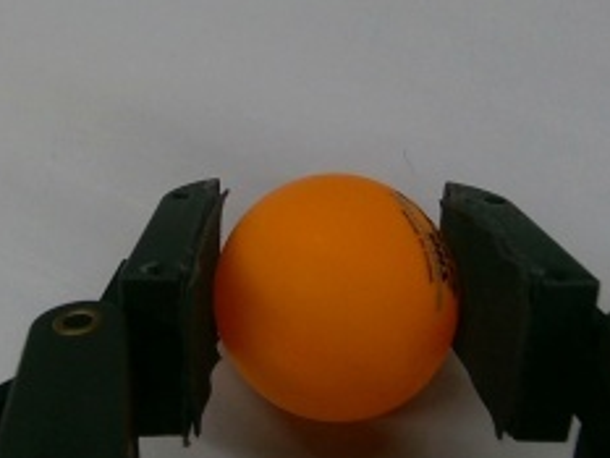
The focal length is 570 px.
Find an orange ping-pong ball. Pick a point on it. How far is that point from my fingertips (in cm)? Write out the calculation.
Where the fingertips would meet: pixel (318, 216), depth ≈ 11.2 cm
Orange ping-pong ball: pixel (331, 299), depth ≈ 7.1 cm
Forward = object depth − fingertip depth = 7.1 − 11.2 = -4.1 cm
Right of the fingertips ≈ -0.2 cm
Down from the fingertips ≈ 0.8 cm
Distance = √(forward² + right² + down²) = √((-4.1)² + (-0.2)² + 0.8²) = 4.2 cm
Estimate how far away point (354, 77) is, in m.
0.151
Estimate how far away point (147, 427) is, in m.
0.070
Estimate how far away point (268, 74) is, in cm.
15.2
